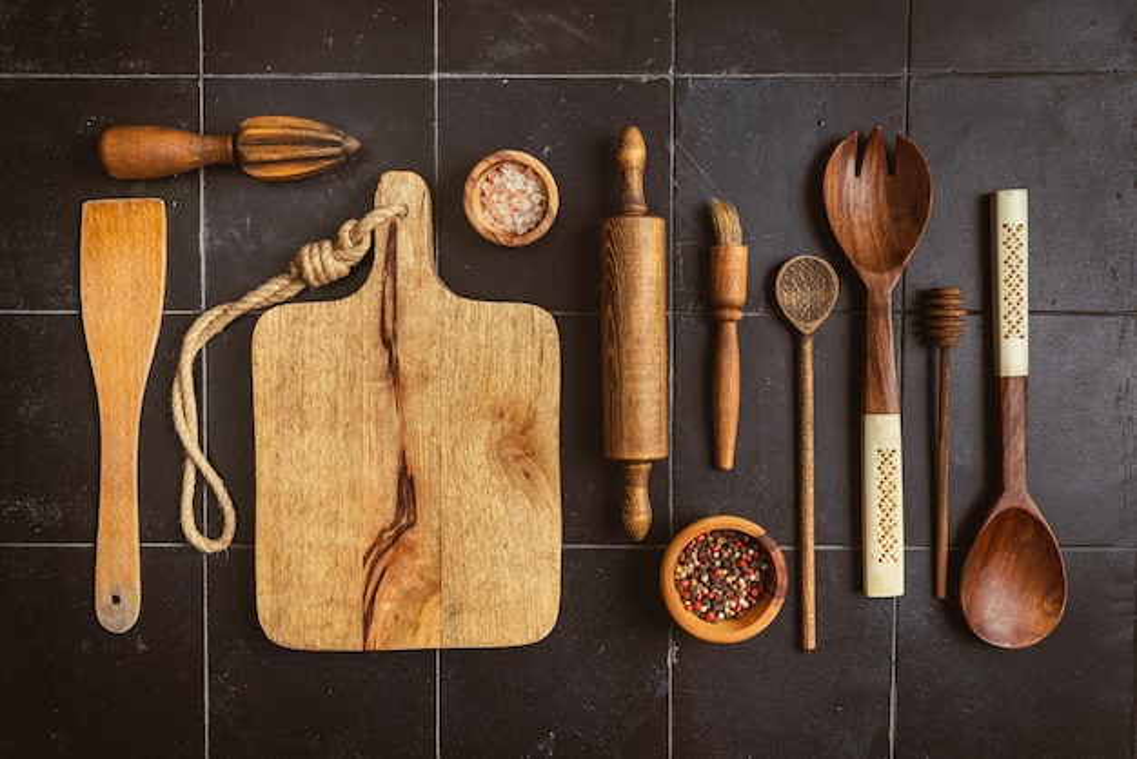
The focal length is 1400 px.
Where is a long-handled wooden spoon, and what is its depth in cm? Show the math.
Location: (879, 262)
Edges: (876, 128), (883, 596)
Apparent size = √((883 − 876)² + (596 − 128)²) = 468 px
Actual size ≈ 32.4 cm
Depth = focal length × actual size ÷ apparent size = 1400 × 32.4 ÷ 468 = 96.9 cm
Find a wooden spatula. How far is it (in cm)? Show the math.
Location: (120, 380)
Edges: (113, 630), (124, 202)
Apparent size = √((124 − 113)² + (630 − 202)²) = 428 px
Actual size ≈ 29.7 cm
Depth = focal length × actual size ÷ apparent size = 1400 × 29.7 ÷ 428 = 97.1 cm
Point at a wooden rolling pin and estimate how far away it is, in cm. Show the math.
Location: (636, 338)
Edges: (632, 128), (636, 538)
Apparent size = √((636 − 632)² + (538 − 128)²) = 410 px
Actual size ≈ 27.6 cm
Depth = focal length × actual size ÷ apparent size = 1400 × 27.6 ÷ 410 = 94.2 cm
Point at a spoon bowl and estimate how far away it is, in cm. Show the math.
Location: (1014, 576)
Edges: (1010, 647), (1018, 492)
Apparent size = √((1018 − 1010)² + (647 − 492)²) = 155 px
Actual size ≈ 10.8 cm
Depth = focal length × actual size ÷ apparent size = 1400 × 10.8 ÷ 155 = 97.5 cm
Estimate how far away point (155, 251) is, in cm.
96.7
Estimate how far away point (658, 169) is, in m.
0.97
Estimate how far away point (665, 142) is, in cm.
97.4
